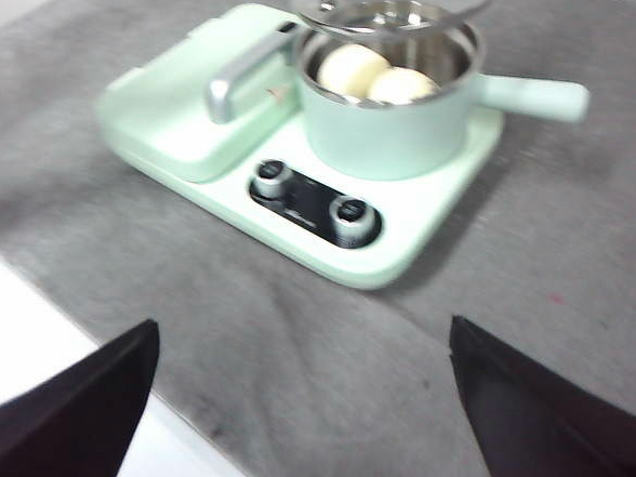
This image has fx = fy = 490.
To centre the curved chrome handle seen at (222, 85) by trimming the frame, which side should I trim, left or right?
right
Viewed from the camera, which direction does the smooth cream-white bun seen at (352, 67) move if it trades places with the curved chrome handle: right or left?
left
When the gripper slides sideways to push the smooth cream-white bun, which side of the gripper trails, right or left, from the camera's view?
left
